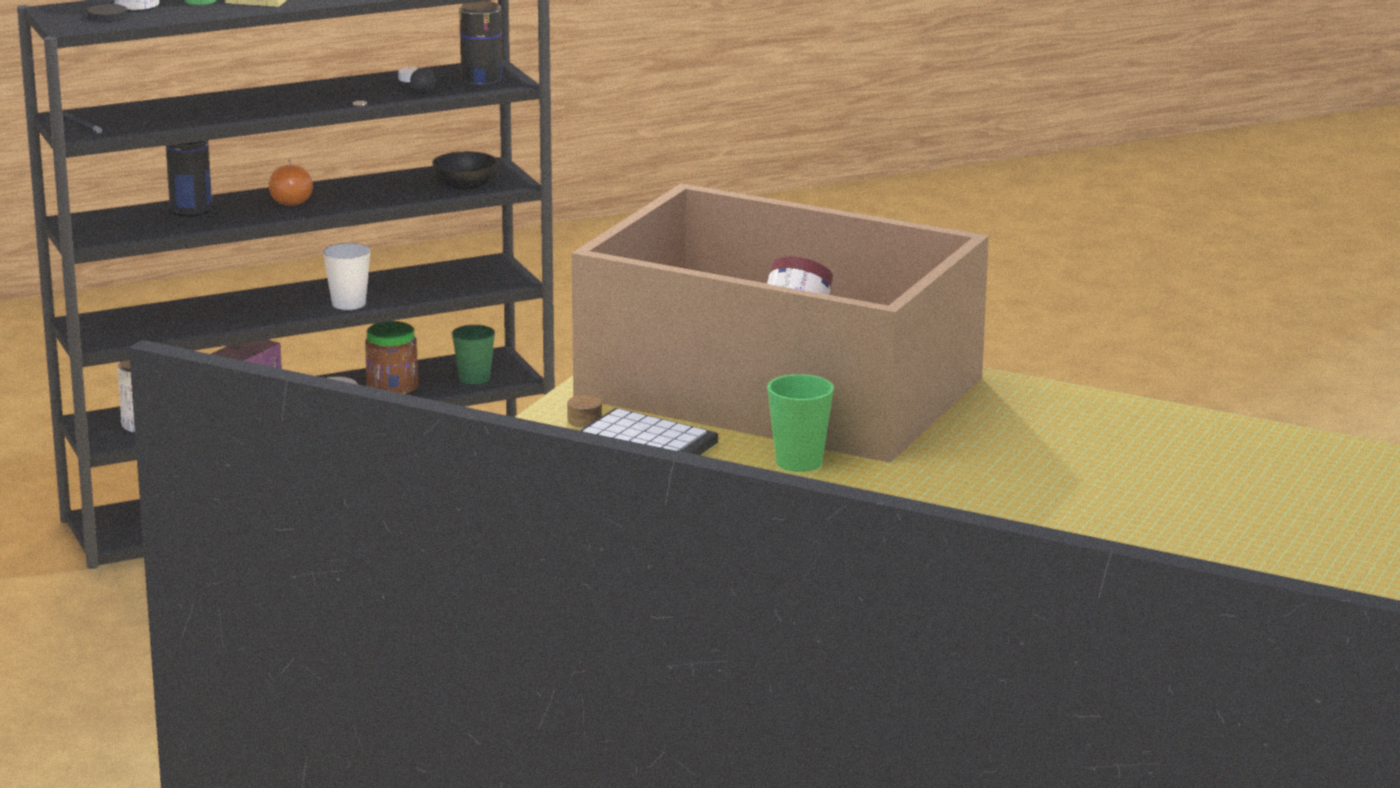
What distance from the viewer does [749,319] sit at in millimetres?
3202

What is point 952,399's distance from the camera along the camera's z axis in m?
3.323

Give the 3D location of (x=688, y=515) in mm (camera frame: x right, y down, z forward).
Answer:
(-9, 98, 2434)

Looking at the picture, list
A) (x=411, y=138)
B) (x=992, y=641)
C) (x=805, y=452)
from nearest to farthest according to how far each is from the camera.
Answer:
(x=992, y=641)
(x=805, y=452)
(x=411, y=138)

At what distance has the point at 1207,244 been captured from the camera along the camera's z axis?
6133mm

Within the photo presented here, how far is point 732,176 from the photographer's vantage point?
6.360 m

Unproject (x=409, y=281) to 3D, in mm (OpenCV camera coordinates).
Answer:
(-472, -183, 4923)

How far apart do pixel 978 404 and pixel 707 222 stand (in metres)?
0.391

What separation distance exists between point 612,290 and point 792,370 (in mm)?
221

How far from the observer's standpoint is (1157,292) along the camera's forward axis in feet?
19.297

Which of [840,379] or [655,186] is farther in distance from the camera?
[655,186]

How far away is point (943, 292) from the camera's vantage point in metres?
3.236

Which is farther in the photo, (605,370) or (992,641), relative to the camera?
(605,370)

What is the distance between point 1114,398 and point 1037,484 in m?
0.253

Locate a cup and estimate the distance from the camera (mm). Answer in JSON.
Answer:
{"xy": [799, 420], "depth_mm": 3131}

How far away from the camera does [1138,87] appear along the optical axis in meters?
6.698

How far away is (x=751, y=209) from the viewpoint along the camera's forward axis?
3.442m

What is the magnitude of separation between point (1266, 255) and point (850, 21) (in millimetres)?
997
